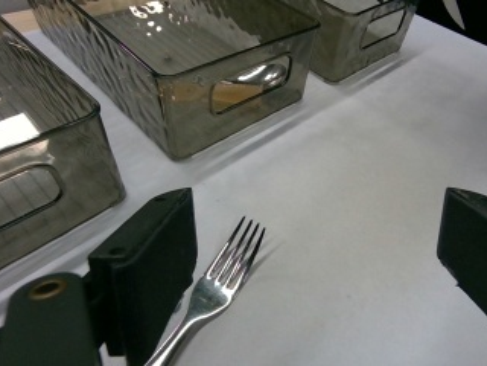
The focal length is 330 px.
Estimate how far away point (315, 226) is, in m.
0.237
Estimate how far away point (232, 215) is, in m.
0.233
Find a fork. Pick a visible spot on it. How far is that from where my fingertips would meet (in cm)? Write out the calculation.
Where the fingertips would meet: at (320, 205), depth: about 11.4 cm
Fork: at (216, 287), depth: about 19.8 cm
Forward = object depth - fingertip depth = 19.8 - 11.4 = 8.4 cm
Right of the fingertips: about -5.5 cm
Down from the fingertips: about 5.5 cm
Straight-line distance = sqrt(forward^2 + right^2 + down^2) = sqrt(8.4^2 + (-5.5)^2 + 5.5^2) = 11.4 cm
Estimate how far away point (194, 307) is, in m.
0.187
